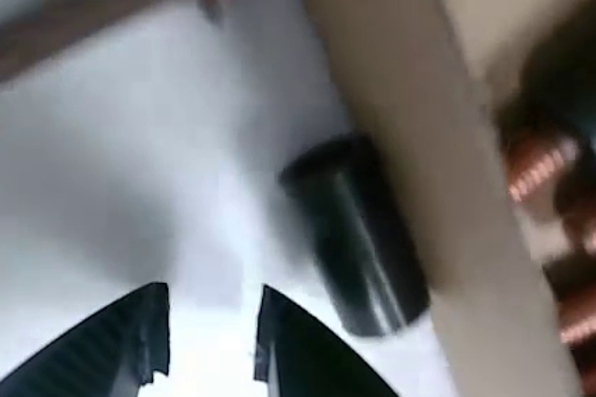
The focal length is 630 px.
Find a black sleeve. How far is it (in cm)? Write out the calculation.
Position in the image: (357, 236)
Edges: (319, 143), (393, 331)
Size in the image = sqrt((393 - 319)^2 + (331 - 143)^2) = 202 px
Actual size ≈ 3.8 cm
Depth = focal length * actual size / size in the image = 630 * 3.8 / 202 = 11.9 cm
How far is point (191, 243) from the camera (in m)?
0.12
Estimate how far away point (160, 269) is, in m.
0.12
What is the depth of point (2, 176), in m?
0.12
